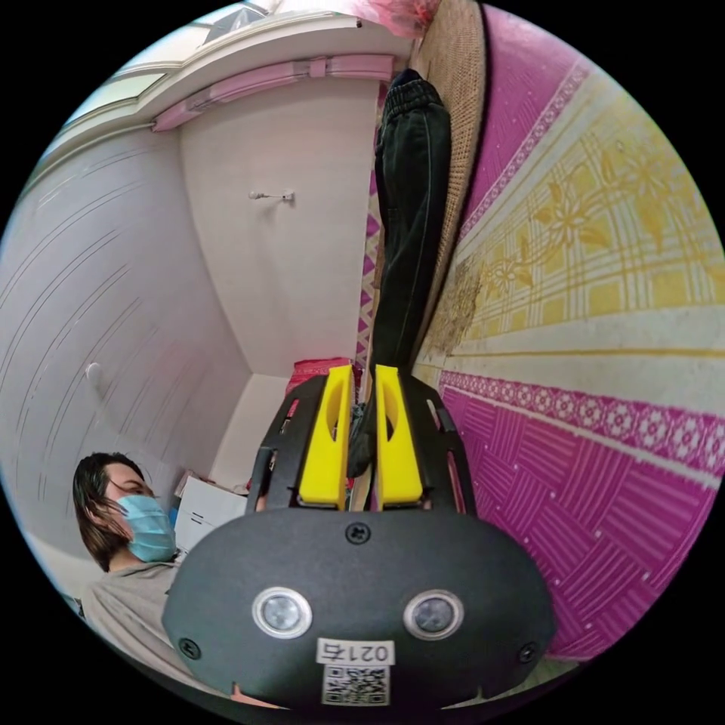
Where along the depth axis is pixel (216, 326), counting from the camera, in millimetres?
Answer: approximately 2611mm
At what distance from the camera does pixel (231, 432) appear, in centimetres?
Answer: approximately 305.7cm
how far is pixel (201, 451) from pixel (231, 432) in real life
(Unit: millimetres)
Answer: approximately 634mm
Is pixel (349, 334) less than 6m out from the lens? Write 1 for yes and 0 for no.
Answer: 1
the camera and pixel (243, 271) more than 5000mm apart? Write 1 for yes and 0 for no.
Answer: 0
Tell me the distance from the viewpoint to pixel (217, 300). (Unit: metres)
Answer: approximately 2.517m
